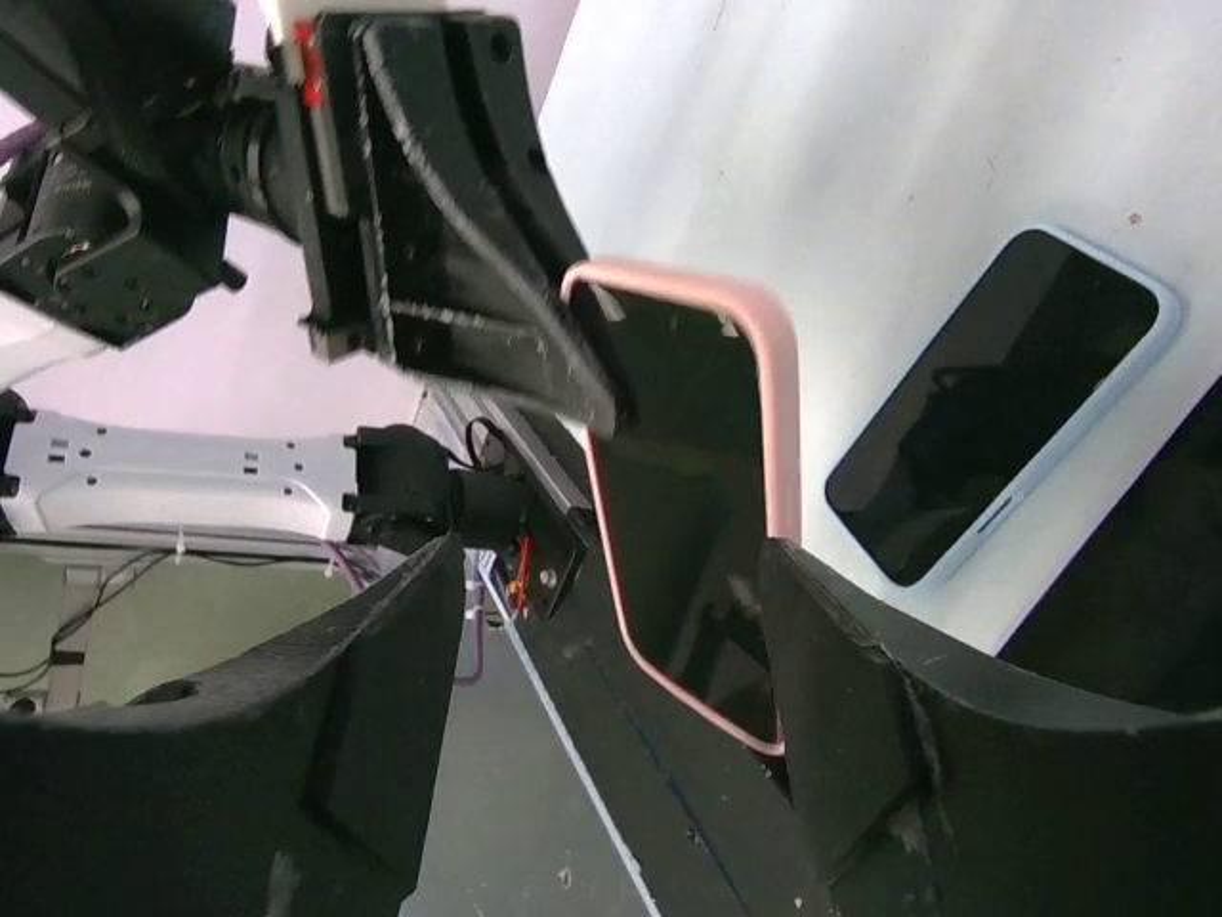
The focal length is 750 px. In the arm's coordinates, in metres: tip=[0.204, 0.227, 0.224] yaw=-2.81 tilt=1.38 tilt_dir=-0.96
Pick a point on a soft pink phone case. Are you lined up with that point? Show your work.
Soft pink phone case: pixel (745, 304)
Going straight down, the gripper lands at: (1080, 620)
Gap right in the picture ≈ 0.019 m (measured in the arm's xy plane; from this camera angle, the point appears left of the landing spot)
Gap up in the picture ≈ 0.054 m
Picture right, in the arm's axes = (cos(yaw), sin(yaw)) = (cos(-2.81), sin(-2.81)) = (-0.946, -0.326)
Picture up, in the arm's axes = (-sin(yaw), cos(yaw)) = (0.326, -0.946)
Move = gap right × picture right + gap up × picture up = 0.019 × (-0.946, -0.326) + 0.054 × (0.326, -0.946) = (0.000, -0.057) m
Target = tip + move = (0.204, 0.227) + (0.000, -0.057) = (0.204, 0.170) m
Length of the move = √(0.000² + (-0.057)²) = 0.057 m
Lined up (within 0.02 m)? 0.057 ≥ 0.02, so no
